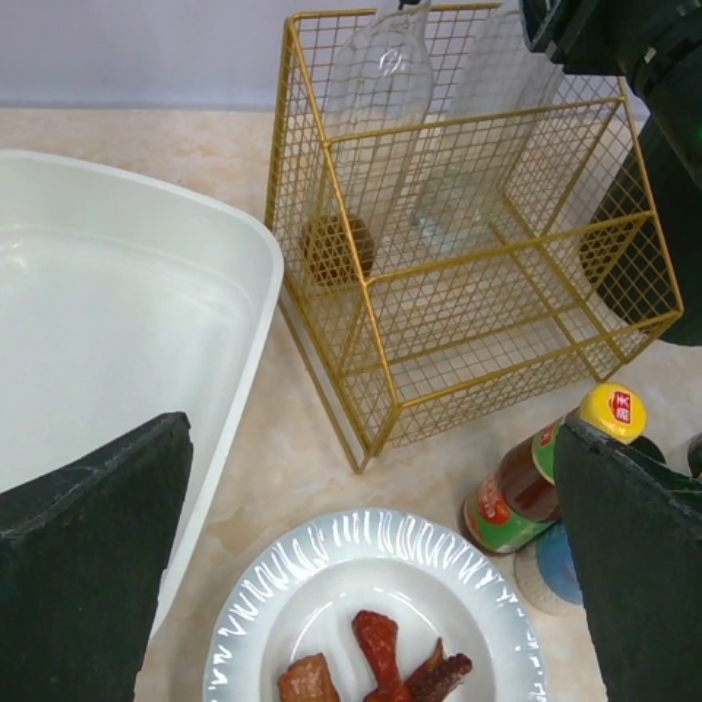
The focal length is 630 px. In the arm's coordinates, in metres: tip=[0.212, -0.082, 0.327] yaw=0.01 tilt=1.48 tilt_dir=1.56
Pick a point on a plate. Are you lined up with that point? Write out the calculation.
Plate: pixel (383, 562)
Where the gripper would land if it went straight down: (275, 653)
Error right in the image ≈ 0.068 m
Error up in the image ≈ 0.057 m
Image right, in the arm's axes = (cos(yaw), sin(yaw)) = (cos(0.01), sin(0.01)) = (1.000, 0.010)
Image up, in the arm's axes = (-sin(yaw), cos(yaw)) = (-0.010, 1.000)
Move = error right × image right + error up × image up = 0.068 × (1.000, 0.010) + 0.057 × (-0.010, 1.000) = (0.067, 0.058) m
Goal = tip + move = (0.212, -0.082) + (0.067, 0.058) = (0.279, -0.024) m
Distance to move = √(0.067² + 0.058²) = 0.089 m
Lined up (within 0.02 m)? 0.089 ≥ 0.02, so no
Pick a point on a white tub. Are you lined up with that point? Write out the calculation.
White tub: pixel (43, 310)
Where the gripper would land if it went straight down: (275, 653)
Error right in the image ≈ -0.205 m
Error up in the image ≈ 0.247 m
Image right, in the arm's axes = (cos(yaw), sin(yaw)) = (cos(0.01), sin(0.01)) = (1.000, 0.010)
Image up, in the arm's axes = (-sin(yaw), cos(yaw)) = (-0.010, 1.000)
Move = error right × image right + error up × image up = -0.205 × (1.000, 0.010) + 0.247 × (-0.010, 1.000) = (-0.207, 0.245) m
Goal = tip + move = (0.212, -0.082) + (-0.207, 0.245) = (0.005, 0.163) m
Distance to move = √((-0.207)² + 0.245²) = 0.321 m
Lined up (within 0.02 m)? 0.321 ≥ 0.02, so no
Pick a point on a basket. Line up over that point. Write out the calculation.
Basket: pixel (439, 329)
Where the gripper would land if it went straight down: (275, 653)
Error right in the image ≈ 0.129 m
Error up in the image ≈ 0.279 m
Image right, in the arm's axes = (cos(yaw), sin(yaw)) = (cos(0.01), sin(0.01)) = (1.000, 0.010)
Image up, in the arm's axes = (-sin(yaw), cos(yaw)) = (-0.010, 1.000)
Move = error right × image right + error up × image up = 0.129 × (1.000, 0.010) + 0.279 × (-0.010, 1.000) = (0.126, 0.280) m
Goal = tip + move = (0.212, -0.082) + (0.126, 0.280) = (0.338, 0.198) m
Distance to move = √(0.126² + 0.280²) = 0.307 m
Lined up before moving (within 0.02 m)? 0.307 ≥ 0.02, so no
